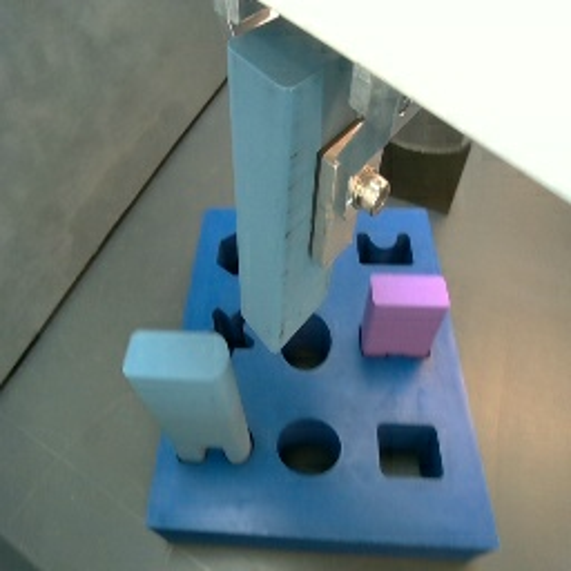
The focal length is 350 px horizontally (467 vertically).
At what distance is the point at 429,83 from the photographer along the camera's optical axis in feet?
0.223

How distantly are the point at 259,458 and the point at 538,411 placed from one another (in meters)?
0.248

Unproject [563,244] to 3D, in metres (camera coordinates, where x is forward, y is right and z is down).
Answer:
(0.388, 0.319, -0.037)

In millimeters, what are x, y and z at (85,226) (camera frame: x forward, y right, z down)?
(405, -225, -54)

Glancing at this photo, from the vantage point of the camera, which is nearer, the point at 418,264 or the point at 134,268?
the point at 418,264

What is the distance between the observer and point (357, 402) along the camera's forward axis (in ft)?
0.864

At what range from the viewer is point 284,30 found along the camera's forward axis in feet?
0.363

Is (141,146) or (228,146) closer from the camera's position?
(141,146)

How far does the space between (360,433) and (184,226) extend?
0.284 metres

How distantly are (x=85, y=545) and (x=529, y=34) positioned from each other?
1.127ft

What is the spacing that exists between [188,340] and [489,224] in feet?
1.245

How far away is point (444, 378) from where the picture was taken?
269mm

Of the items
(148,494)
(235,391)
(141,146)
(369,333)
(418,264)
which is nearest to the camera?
(235,391)

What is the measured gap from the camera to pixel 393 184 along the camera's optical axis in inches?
16.66

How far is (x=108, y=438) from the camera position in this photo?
31.2 cm

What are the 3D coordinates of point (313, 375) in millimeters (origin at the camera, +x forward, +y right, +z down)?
(275, 27, 52)

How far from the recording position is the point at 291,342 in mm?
324

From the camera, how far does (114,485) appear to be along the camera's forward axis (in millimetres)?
293

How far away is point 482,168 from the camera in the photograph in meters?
0.453

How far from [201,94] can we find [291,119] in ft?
1.606

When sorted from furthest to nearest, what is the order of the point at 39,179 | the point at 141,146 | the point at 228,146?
the point at 228,146, the point at 141,146, the point at 39,179

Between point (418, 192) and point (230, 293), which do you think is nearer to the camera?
point (230, 293)

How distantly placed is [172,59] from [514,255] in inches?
19.28
